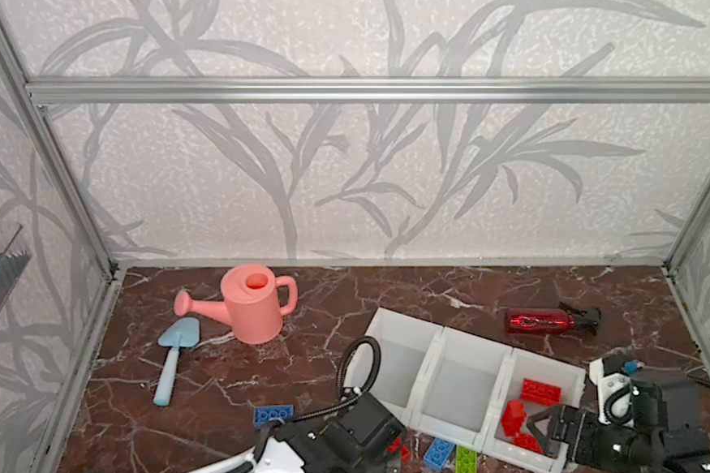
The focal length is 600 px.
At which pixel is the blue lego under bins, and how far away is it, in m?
(436, 454), 0.942 m
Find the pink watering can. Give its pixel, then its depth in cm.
(256, 302), 102.6 cm
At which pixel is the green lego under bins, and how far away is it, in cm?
(466, 457), 93.9 cm
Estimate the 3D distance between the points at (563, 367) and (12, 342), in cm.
89.9
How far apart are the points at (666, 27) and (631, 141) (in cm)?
20.0
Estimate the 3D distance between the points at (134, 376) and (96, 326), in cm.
17.9
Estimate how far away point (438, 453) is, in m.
0.94
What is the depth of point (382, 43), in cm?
92.7
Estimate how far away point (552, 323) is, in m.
1.08
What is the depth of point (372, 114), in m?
1.02
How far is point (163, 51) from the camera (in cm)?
93.1
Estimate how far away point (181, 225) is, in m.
1.20
